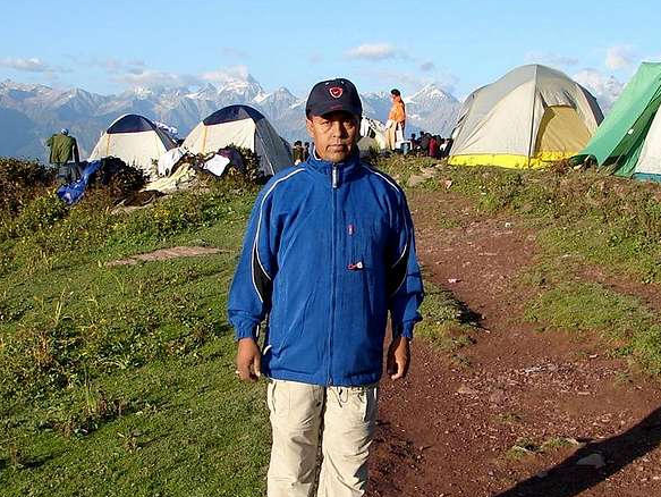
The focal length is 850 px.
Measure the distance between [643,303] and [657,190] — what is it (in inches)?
186

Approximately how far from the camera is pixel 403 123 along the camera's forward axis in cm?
2741

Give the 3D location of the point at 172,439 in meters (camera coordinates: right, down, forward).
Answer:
(-1.14, 1.39, 6.18)

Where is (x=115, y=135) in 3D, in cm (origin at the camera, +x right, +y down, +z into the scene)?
(-720, -377, 2839)

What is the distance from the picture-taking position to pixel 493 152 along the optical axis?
2026 cm

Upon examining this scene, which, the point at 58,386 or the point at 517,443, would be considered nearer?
the point at 517,443

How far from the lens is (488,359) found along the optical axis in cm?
767

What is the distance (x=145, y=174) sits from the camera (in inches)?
809

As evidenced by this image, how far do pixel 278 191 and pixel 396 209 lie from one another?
20.9 inches

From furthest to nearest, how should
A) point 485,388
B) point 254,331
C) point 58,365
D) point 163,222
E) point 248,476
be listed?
1. point 163,222
2. point 58,365
3. point 485,388
4. point 248,476
5. point 254,331

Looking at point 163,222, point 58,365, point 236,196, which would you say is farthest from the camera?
point 236,196

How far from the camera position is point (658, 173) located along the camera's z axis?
1480cm

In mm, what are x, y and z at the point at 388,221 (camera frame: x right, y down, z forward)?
(255, -118, 3765)

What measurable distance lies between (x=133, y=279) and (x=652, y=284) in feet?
21.4

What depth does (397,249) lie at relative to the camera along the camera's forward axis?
12.6 ft

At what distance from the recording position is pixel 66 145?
23081 mm

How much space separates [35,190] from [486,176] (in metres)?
9.02

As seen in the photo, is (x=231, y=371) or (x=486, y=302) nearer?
(x=231, y=371)

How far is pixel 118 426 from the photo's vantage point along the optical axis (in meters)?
6.68

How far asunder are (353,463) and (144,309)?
6.62m

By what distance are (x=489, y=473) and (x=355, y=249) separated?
248cm

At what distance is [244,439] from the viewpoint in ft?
19.7

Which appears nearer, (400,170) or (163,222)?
(163,222)
